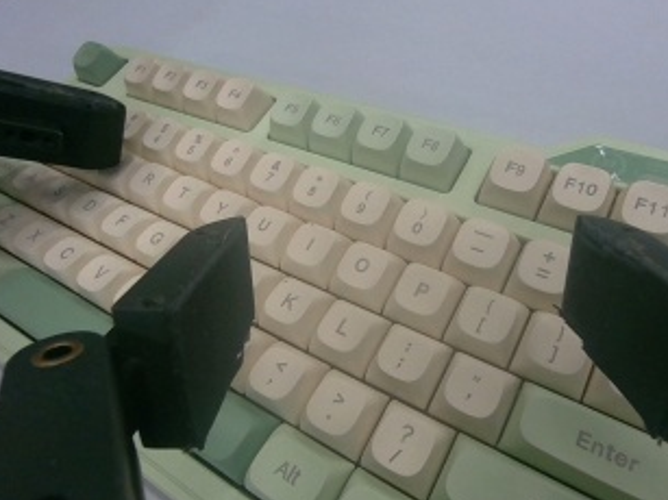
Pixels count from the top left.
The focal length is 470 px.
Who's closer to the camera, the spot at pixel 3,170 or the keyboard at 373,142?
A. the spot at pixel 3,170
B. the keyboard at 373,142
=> B. the keyboard at 373,142
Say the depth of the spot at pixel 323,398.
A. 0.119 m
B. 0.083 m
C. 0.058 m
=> A. 0.119 m
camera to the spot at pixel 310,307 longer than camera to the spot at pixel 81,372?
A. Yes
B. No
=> A. Yes
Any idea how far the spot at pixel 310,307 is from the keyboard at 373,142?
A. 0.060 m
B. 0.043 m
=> A. 0.060 m
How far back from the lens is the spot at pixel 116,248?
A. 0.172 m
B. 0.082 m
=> A. 0.172 m
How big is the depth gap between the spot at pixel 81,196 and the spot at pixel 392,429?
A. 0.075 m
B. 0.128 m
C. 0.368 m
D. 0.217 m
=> A. 0.075 m
